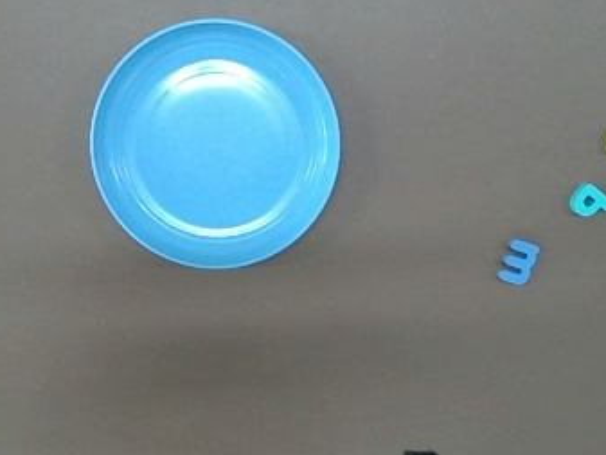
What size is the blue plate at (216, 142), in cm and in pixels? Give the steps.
Real span ≈ 19.8 cm
Edges: (89, 143), (340, 143)
Span in pixels = 340 − 89 = 251 px
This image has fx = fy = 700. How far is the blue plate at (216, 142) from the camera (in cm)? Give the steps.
Distance from the camera = focal length × real span / span in pixels = 700 × 19.8 / 251 = 55.2 cm
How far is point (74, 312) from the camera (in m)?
0.598
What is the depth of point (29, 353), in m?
0.605
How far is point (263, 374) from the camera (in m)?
0.604
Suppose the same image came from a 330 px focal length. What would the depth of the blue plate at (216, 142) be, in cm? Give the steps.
Distance from the camera = focal length × real span / span in pixels = 330 × 19.8 / 251 = 26.0 cm
